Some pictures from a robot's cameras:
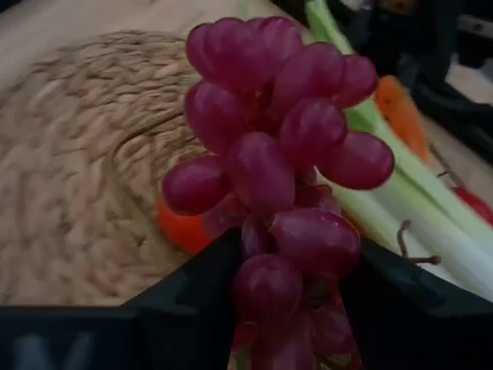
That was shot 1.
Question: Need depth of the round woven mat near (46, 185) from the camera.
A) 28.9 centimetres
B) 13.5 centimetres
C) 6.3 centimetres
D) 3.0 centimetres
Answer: A

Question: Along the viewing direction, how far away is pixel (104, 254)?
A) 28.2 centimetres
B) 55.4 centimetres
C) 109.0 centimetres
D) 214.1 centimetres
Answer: A

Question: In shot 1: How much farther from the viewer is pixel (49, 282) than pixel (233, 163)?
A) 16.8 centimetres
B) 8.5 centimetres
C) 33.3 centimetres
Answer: A

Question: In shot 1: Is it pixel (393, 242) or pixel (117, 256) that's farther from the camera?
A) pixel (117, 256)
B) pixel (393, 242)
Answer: A

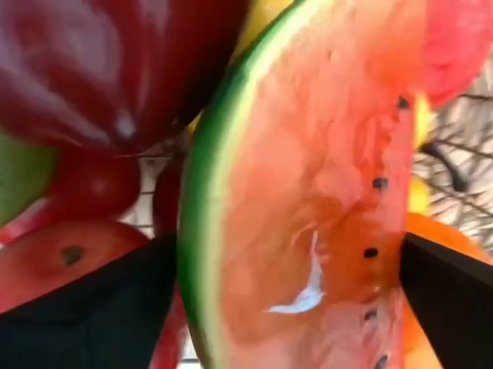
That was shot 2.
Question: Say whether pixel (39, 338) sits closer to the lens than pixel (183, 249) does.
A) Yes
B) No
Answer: A

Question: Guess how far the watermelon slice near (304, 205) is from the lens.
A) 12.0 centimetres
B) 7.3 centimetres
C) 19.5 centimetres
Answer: B

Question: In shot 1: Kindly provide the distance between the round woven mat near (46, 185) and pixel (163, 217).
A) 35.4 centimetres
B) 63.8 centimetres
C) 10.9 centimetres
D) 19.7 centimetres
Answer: C

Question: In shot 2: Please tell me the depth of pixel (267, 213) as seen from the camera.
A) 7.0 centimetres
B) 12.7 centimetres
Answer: A

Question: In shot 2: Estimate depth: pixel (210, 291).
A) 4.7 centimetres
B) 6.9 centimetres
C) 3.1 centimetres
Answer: B

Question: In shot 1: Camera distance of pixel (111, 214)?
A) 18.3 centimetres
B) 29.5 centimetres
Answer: B

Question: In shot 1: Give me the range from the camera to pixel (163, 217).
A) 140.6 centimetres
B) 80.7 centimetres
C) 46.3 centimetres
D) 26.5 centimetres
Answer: D

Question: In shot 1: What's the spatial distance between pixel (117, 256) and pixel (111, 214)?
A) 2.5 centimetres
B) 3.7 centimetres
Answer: B

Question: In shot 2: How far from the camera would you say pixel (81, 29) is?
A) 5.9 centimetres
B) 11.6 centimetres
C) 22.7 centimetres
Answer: A

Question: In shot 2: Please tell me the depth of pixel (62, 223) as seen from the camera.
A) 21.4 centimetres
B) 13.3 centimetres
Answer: B

